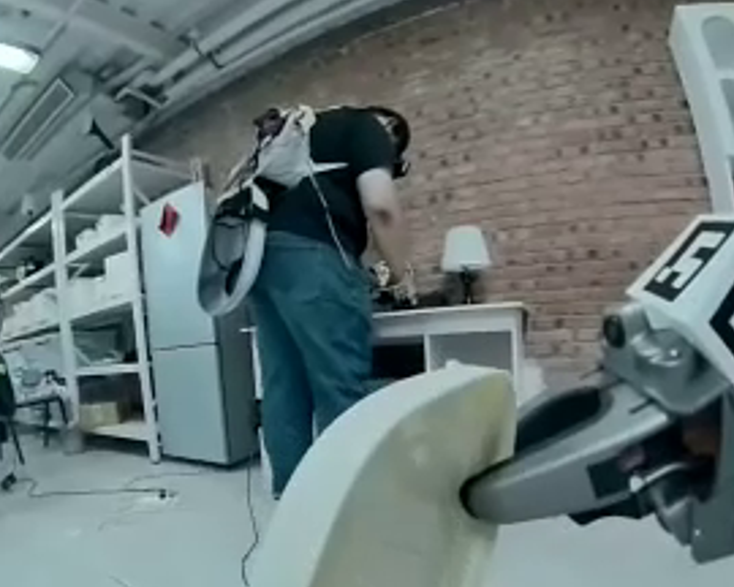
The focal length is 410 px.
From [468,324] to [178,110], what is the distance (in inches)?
109.48

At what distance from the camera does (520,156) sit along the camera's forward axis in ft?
6.771

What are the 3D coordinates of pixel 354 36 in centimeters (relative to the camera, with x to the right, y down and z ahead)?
(-1.3, -155.4, 243.1)

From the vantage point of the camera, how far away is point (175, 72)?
248.0 centimetres

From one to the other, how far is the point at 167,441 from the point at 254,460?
556 millimetres

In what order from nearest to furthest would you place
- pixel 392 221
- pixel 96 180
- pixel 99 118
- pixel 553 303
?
pixel 392 221
pixel 553 303
pixel 96 180
pixel 99 118

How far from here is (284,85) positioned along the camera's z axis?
260.4cm

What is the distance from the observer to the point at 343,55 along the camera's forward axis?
245.0 cm

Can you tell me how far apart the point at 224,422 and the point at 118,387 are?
1348 millimetres

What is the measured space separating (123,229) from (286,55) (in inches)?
60.80

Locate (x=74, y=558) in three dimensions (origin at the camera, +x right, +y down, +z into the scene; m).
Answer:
(-0.933, 0.842, 0.918)

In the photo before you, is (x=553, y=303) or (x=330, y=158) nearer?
(x=330, y=158)

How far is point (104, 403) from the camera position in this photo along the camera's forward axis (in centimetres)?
237.8

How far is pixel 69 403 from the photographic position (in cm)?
242.7

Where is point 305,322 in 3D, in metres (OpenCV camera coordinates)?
(-0.197, 0.090, 1.341)

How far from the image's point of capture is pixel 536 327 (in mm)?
1977

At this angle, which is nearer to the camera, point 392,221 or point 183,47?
point 392,221

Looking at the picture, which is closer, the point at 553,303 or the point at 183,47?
the point at 553,303

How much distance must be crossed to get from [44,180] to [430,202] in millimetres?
4071

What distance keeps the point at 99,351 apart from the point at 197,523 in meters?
2.141

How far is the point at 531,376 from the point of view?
6.462ft

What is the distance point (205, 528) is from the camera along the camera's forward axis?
1218 millimetres

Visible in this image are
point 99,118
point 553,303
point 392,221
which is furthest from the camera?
point 99,118
